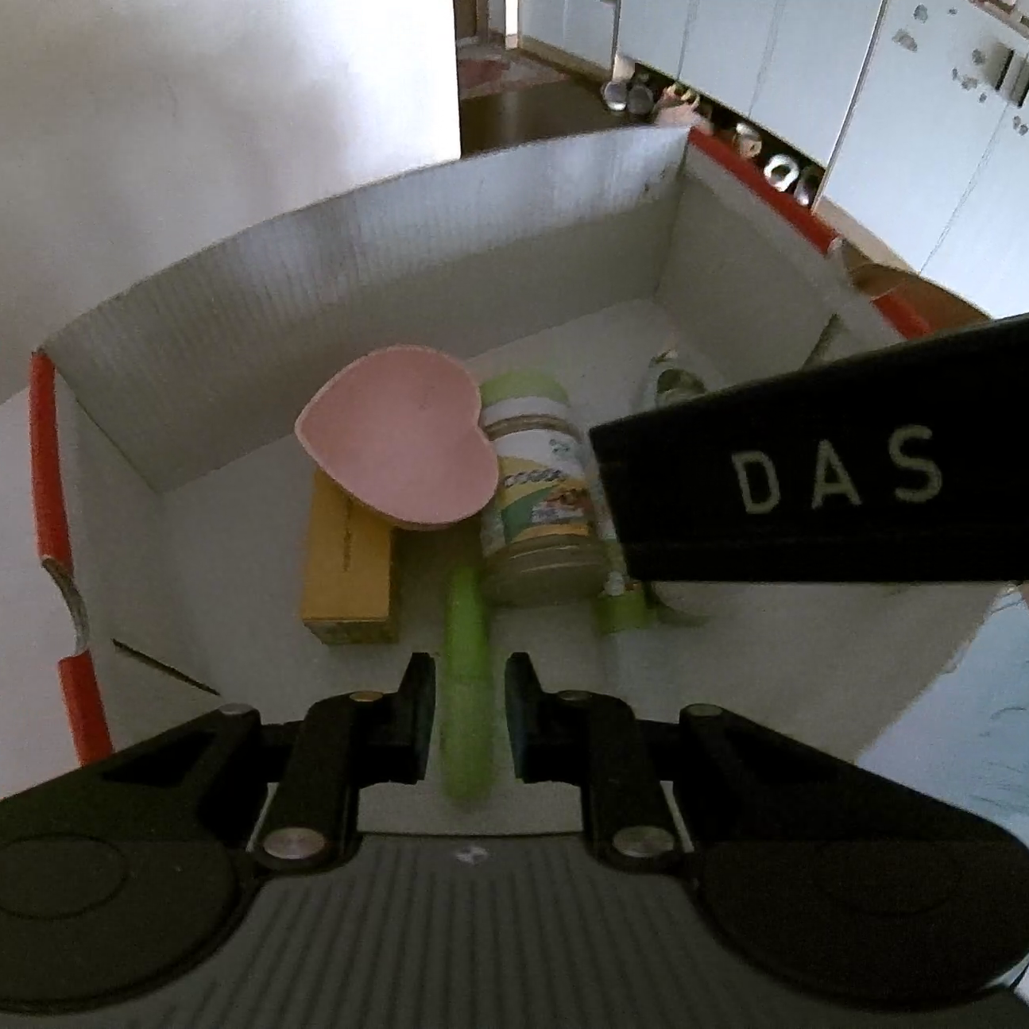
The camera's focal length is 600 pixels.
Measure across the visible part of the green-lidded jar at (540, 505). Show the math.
Actual size ≈ 8.5 cm
Edges: (532, 373), (547, 603)
Size in pixels = √((547 − 532)² + (603 − 373)²) = 230 px
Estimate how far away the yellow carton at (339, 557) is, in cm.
21.1
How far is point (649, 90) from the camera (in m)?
1.738
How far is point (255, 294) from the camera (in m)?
0.190
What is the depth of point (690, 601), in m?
0.197
